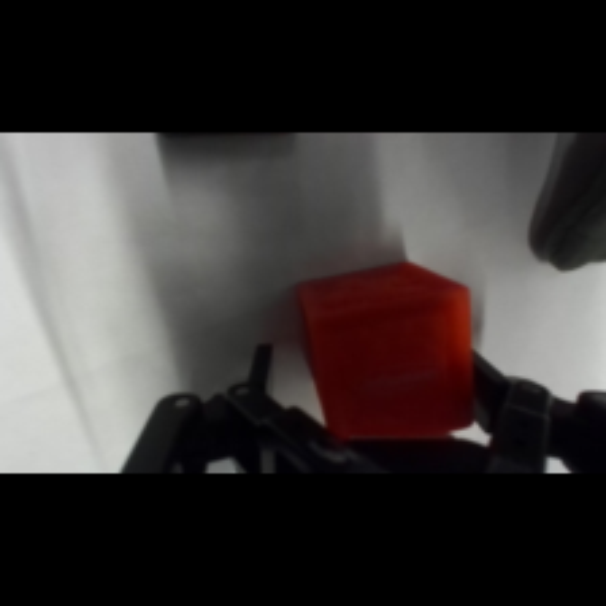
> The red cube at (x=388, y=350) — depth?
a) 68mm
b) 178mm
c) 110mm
c) 110mm
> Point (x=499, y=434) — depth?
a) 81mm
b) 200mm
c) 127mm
a) 81mm
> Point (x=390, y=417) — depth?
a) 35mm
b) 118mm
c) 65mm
b) 118mm
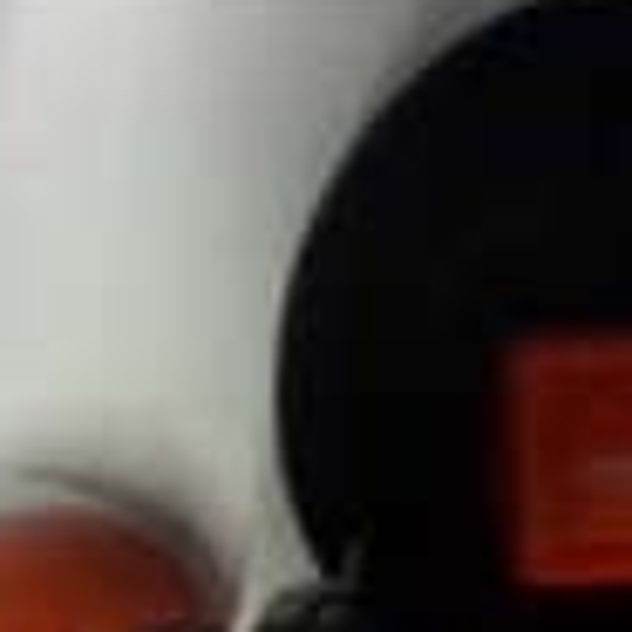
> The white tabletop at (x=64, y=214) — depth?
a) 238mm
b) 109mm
a) 238mm
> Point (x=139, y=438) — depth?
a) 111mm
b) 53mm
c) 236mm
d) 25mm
c) 236mm
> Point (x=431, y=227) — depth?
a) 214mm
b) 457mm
a) 214mm
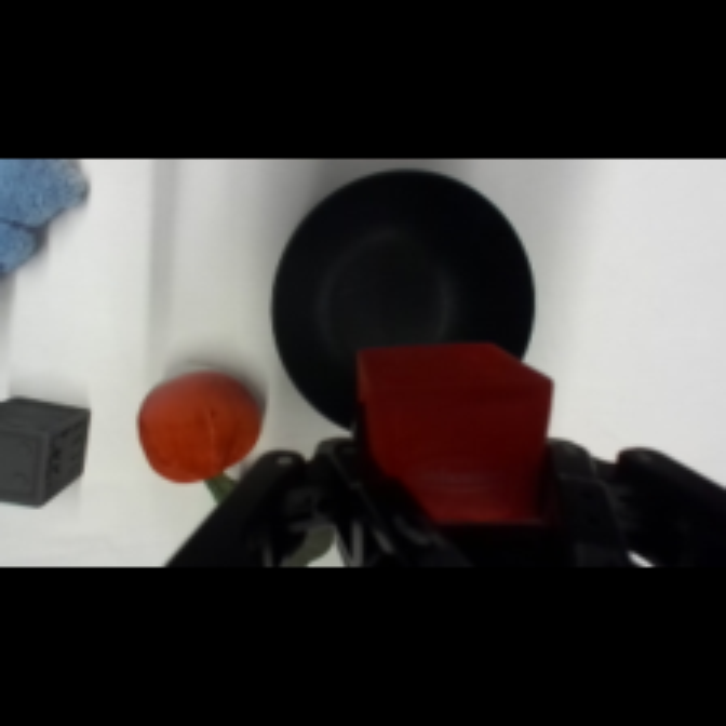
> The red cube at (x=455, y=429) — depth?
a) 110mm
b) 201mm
a) 110mm
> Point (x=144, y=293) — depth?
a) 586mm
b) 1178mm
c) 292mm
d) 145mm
c) 292mm
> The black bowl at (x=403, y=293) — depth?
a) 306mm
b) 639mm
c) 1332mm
a) 306mm
